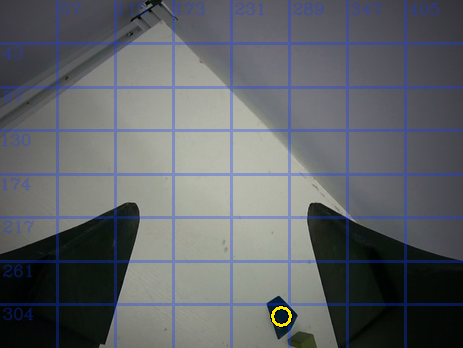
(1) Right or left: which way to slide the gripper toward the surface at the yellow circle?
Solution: right
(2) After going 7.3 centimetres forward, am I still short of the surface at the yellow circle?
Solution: No.
